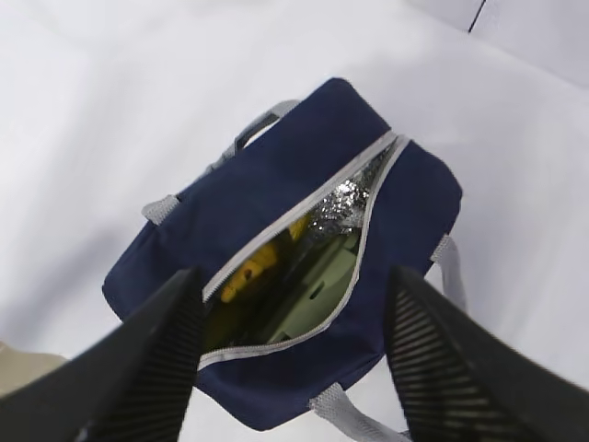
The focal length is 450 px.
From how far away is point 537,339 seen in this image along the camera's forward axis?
1.292 ft

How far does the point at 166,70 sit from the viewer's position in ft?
1.560

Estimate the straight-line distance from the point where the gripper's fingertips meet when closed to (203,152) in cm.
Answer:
35.0

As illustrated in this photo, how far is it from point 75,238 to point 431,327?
43.6 cm

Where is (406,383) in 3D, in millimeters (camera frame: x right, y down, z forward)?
(25, 41, 104)

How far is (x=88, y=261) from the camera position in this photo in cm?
44.4

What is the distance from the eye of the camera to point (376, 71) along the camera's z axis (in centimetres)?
46.1

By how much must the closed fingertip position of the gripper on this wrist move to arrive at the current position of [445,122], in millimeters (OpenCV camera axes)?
(147, -106, 322)

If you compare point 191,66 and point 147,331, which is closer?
point 147,331

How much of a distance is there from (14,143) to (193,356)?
0.466m

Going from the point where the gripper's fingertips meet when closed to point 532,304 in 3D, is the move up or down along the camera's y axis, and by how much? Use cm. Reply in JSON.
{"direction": "down", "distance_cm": 6.3}

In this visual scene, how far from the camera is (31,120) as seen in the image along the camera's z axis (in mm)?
480

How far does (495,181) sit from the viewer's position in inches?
16.83

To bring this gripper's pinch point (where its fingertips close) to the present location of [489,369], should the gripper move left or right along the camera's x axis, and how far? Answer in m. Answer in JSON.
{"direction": "right", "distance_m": 0.032}

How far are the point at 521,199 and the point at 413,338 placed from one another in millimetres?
374

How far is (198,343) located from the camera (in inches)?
4.49

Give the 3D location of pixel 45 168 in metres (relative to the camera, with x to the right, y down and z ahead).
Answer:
(-0.258, -0.036, 0.468)

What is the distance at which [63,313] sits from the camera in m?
0.434

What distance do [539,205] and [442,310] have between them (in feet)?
1.247

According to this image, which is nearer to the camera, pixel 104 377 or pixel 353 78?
pixel 104 377

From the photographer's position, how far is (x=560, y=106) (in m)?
0.436

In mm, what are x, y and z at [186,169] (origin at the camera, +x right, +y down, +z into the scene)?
(-109, -34, 448)

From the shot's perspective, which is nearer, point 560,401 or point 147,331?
point 560,401

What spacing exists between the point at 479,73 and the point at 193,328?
16.89 inches

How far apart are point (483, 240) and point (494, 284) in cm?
4.0

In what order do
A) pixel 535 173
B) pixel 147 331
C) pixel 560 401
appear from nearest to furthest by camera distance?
pixel 560 401
pixel 147 331
pixel 535 173

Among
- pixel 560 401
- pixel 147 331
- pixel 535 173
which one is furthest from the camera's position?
pixel 535 173
